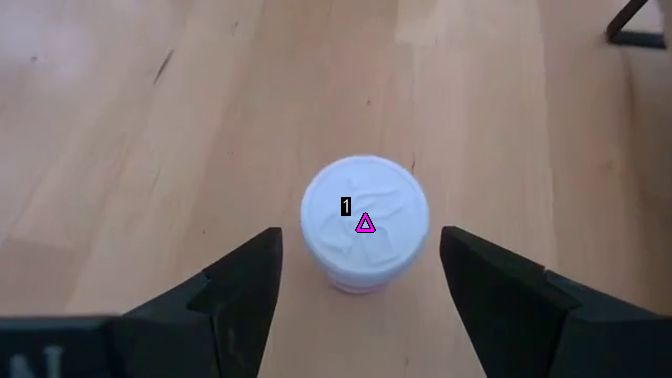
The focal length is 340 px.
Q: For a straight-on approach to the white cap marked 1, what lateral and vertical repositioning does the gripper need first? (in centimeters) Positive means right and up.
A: [-0.2, 1.3]
